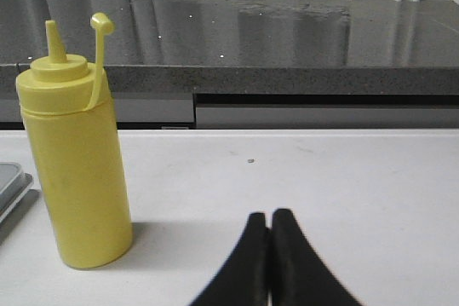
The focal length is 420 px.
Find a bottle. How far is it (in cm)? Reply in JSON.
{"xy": [65, 95], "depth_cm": 29.1}
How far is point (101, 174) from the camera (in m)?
0.327
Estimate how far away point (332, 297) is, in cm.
7.3
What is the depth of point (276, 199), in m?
0.450
